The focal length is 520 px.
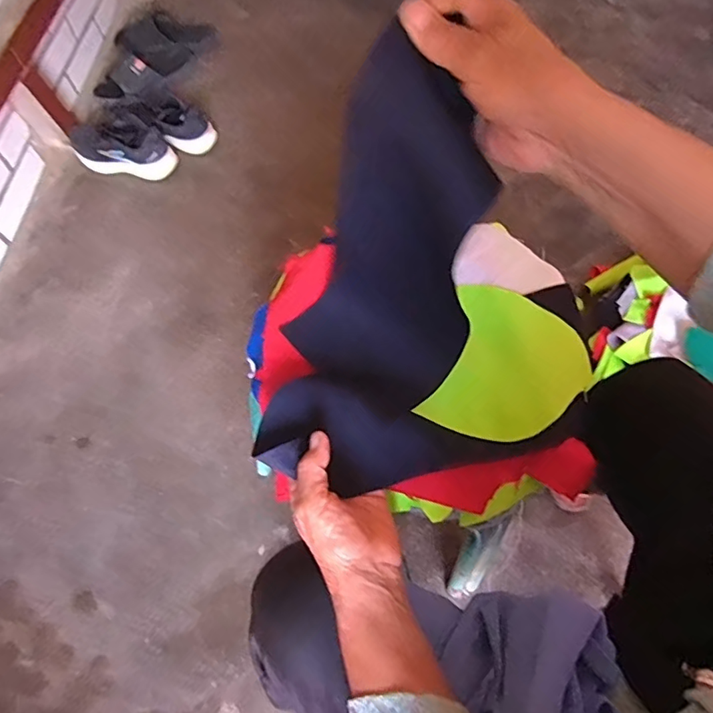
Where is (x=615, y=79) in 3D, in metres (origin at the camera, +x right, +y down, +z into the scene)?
(0.648, -0.692, 1.311)

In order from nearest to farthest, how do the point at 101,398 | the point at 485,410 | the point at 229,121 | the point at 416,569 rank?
the point at 485,410
the point at 416,569
the point at 101,398
the point at 229,121

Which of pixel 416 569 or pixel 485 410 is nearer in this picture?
pixel 485 410

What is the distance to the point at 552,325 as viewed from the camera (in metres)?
0.487

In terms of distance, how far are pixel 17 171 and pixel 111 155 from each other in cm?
19.3

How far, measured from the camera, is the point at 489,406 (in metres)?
0.440

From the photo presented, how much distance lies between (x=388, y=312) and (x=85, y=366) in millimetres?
732

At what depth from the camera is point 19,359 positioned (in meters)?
0.960

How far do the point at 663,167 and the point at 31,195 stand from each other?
1252 mm

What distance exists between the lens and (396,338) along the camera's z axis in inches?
16.83

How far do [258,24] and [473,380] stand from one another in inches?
56.11

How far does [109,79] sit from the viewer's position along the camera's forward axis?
1.269 m

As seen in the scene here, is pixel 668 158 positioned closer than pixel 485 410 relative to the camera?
Yes

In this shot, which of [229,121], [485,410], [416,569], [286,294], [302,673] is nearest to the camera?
[302,673]

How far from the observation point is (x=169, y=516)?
83.7cm

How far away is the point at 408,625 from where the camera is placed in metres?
0.351

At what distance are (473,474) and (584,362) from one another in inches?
5.89

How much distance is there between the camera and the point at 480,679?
360mm

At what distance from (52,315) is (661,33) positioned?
1.650 metres

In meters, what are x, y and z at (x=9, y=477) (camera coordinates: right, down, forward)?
(-0.572, 0.199, 0.865)

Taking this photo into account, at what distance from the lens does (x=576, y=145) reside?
275 millimetres

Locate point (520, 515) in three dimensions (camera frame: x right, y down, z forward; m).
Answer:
(0.261, 0.253, 0.836)

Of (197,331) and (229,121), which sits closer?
(197,331)
